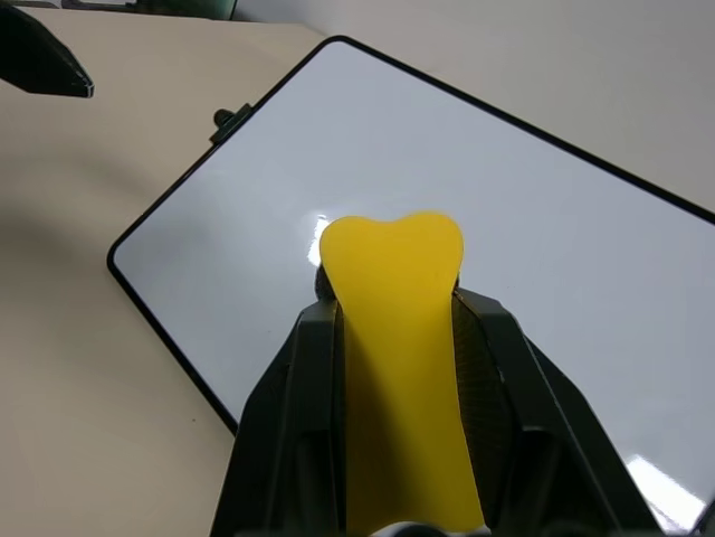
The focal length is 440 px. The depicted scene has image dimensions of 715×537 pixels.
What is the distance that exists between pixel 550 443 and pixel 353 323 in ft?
0.147

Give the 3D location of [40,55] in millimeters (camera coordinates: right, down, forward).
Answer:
(-118, -81, 166)

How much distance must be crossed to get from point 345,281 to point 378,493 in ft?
0.142

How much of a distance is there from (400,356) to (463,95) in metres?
0.184

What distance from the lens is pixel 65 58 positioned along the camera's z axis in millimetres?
169

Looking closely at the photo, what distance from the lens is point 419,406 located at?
8.9 centimetres

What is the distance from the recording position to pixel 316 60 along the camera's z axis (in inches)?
10.00

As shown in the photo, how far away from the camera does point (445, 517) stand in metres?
0.083

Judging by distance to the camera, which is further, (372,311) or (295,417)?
(372,311)

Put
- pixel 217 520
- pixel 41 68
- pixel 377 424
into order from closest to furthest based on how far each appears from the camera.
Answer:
pixel 217 520 < pixel 377 424 < pixel 41 68

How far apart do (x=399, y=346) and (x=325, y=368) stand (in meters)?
0.028

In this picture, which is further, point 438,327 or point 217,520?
point 438,327

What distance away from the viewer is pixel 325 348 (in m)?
0.072

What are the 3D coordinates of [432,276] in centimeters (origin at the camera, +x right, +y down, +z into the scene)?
(1.8, 0.2, 9.8)

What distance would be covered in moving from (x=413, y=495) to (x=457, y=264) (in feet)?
0.159

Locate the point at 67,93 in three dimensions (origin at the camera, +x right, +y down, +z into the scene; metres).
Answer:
(-0.116, -0.071, 0.178)

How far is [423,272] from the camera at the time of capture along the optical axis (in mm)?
98

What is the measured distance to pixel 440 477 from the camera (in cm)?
8.5

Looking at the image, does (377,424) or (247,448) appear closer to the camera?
(247,448)

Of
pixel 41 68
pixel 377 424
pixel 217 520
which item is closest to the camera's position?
pixel 217 520

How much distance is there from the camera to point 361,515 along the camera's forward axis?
0.084 m

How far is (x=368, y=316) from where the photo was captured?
0.310 feet

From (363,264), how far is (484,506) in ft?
0.169
